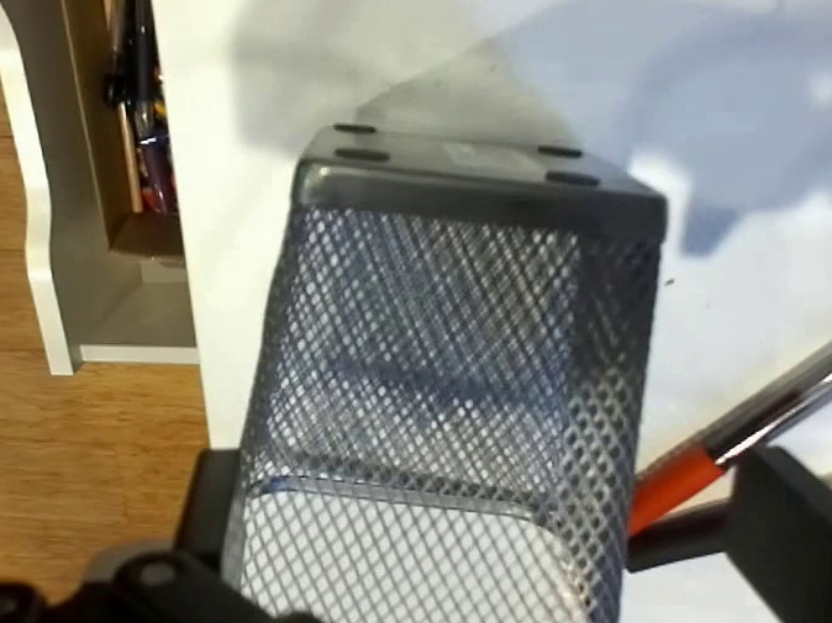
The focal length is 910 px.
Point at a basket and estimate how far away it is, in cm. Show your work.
Pixel: (433, 354)
Edge pixels: (252, 392), (637, 434)
Apparent size = sqrt((637 - 252)^2 + (434 - 392)^2) = 387 px
True size: about 7.6 cm
Depth = focal length * true size / apparent size = 910 * 7.6 / 387 = 17.9 cm
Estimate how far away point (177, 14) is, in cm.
23.5
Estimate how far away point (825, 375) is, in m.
0.24
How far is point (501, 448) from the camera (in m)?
0.18
